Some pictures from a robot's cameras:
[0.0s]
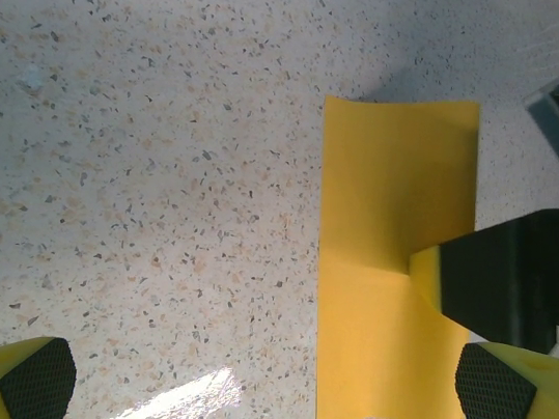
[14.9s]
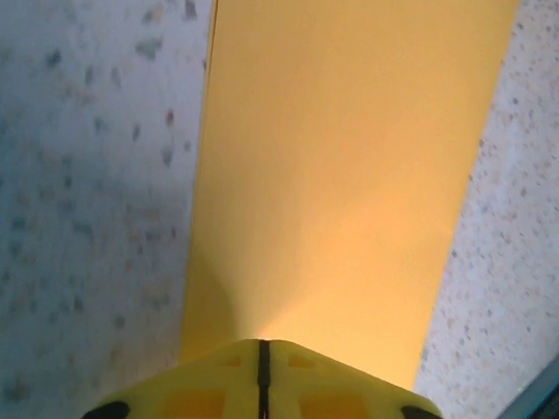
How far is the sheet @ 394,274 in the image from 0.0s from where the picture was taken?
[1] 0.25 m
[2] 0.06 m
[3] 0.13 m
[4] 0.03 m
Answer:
[1]
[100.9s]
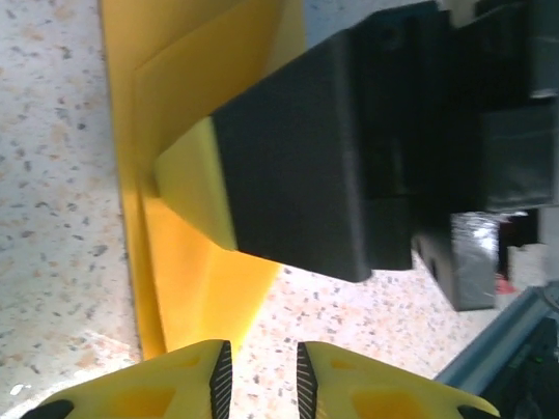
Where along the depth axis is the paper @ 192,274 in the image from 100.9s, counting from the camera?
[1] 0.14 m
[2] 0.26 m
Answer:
[1]
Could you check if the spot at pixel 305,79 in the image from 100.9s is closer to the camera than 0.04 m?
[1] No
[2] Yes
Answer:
[1]
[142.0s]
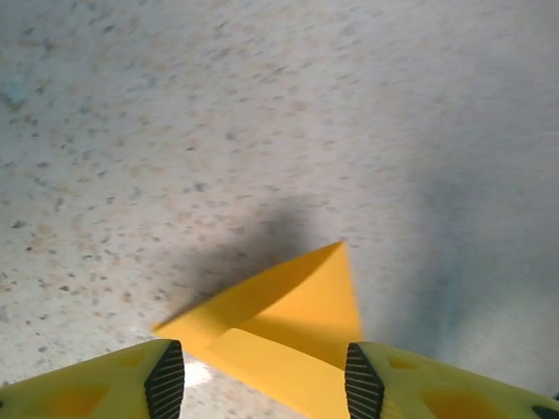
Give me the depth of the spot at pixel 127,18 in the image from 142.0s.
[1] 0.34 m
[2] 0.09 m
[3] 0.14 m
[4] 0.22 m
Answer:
[3]
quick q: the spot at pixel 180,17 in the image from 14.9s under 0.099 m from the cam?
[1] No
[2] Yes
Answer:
[2]
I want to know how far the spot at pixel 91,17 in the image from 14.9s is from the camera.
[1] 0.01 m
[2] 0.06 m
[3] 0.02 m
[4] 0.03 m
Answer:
[2]
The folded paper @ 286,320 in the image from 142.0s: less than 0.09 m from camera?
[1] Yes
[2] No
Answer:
[2]
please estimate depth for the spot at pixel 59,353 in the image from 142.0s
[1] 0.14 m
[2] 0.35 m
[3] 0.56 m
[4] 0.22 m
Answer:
[1]
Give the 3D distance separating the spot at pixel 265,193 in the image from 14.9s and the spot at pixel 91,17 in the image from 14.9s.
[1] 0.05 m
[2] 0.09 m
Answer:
[1]
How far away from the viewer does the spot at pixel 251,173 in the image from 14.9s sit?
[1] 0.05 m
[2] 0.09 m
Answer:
[2]
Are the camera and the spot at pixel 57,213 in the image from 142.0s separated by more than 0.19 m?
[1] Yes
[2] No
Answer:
[2]
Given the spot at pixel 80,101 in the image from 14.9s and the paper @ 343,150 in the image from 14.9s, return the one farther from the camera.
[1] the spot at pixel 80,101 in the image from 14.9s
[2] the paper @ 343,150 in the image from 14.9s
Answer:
[2]
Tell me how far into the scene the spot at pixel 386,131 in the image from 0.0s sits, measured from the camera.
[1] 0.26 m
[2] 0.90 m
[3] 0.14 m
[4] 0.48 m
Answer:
[1]
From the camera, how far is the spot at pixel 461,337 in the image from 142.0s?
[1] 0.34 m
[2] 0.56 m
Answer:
[1]
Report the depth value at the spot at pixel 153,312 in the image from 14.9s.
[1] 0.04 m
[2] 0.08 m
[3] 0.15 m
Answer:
[2]
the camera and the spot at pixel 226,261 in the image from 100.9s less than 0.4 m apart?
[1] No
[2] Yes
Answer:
[2]
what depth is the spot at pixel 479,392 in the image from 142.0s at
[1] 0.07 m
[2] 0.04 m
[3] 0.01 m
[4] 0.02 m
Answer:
[1]
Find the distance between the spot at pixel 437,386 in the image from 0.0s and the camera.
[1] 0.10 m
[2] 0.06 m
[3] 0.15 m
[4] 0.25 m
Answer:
[4]
